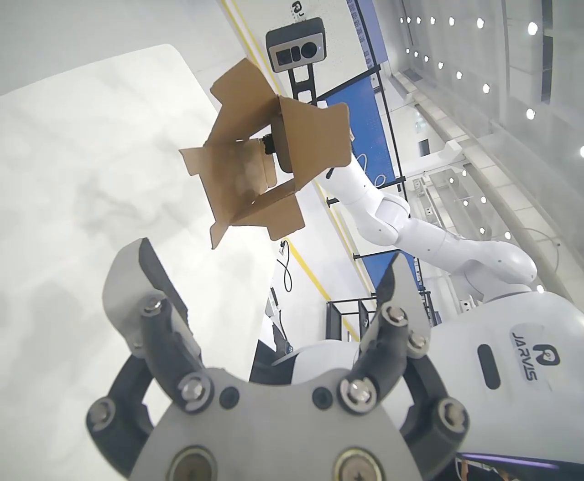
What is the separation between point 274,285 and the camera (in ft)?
5.826

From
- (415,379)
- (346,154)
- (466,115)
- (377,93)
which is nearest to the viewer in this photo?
(415,379)

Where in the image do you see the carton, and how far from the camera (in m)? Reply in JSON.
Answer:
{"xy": [254, 156], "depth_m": 0.294}

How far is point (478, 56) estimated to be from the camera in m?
3.704

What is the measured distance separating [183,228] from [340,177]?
316 millimetres

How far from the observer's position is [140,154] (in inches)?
14.36

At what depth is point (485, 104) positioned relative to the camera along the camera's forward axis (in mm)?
4032

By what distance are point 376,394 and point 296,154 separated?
0.533ft

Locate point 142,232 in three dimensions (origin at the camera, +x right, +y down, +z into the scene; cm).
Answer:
(-21.7, -1.8, 34.1)

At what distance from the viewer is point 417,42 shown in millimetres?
5209

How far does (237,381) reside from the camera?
0.060m

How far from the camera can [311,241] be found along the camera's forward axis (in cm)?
265.5

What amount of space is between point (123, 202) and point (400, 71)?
319.92 inches

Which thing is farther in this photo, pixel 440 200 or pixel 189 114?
pixel 440 200

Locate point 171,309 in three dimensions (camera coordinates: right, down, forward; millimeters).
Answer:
(-38, 23, 76)

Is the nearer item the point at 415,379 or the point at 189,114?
the point at 415,379

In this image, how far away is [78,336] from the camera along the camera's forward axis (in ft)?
0.794

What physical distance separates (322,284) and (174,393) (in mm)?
2667
